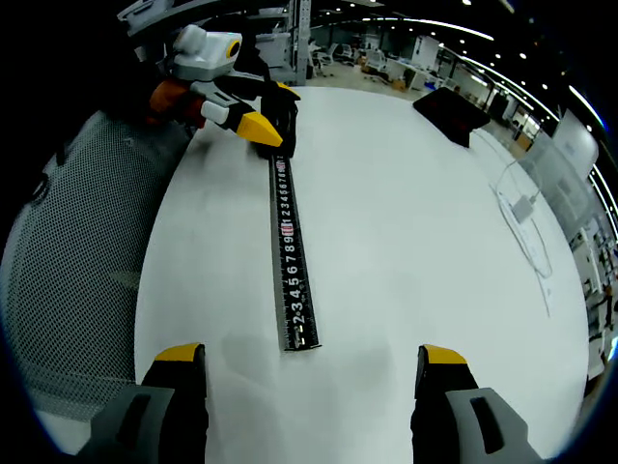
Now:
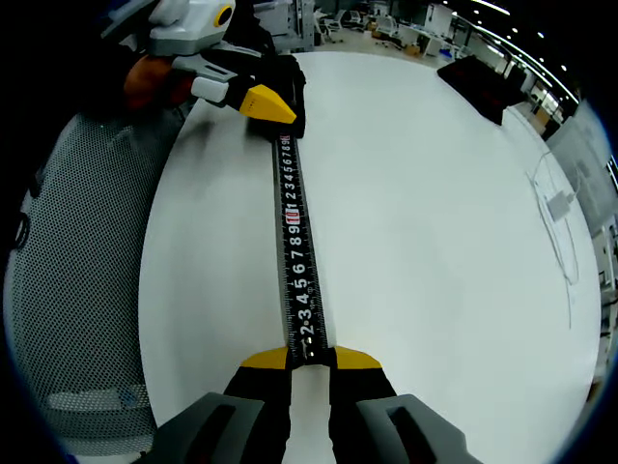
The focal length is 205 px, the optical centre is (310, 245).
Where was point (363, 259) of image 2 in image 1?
[339, 252]
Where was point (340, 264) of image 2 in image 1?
[320, 255]
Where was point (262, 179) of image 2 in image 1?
[258, 192]
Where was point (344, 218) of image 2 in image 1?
[324, 222]
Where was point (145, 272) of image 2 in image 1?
[149, 259]
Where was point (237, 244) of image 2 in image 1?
[235, 238]
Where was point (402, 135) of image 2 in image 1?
[376, 160]
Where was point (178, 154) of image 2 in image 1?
[185, 166]
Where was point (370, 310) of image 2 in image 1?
[345, 292]
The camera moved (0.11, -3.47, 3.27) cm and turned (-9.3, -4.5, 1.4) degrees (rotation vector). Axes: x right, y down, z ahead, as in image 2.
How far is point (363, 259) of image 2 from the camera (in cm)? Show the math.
In image 1: (339, 252)
Lens distortion: small
Without the rotation = (339, 252) rotated by (9.3, 4.5, -1.4) degrees = (356, 217)
Parallax in y = 217 - 259 = -42 px
Pixels from centre = 217 - 245 = -28 px
Depth = (focal length × move down - pixels from centre × move ahead) / parallax = (205 × (-3.47) - (-28) × 3.27) / (-42) = (-711.35 - (-91.56)) / (-42) = -619.79 / (-42) = 14.8 cm
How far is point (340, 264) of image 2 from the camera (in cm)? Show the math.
In image 1: (320, 255)
Lens distortion: small
Without the rotation = (320, 255) rotated by (9.3, 4.5, -1.4) degrees = (336, 221)
Parallax in y = 221 - 264 = -43 px
Pixels from centre = 221 - 245 = -24 px
Depth = (focal length × move down - pixels from centre × move ahead) / parallax = (205 × (-3.47) - (-24) × 3.27) / (-43) = (-711.35 - (-78.48)) / (-43) = -632.87 / (-43) = 14.7 cm
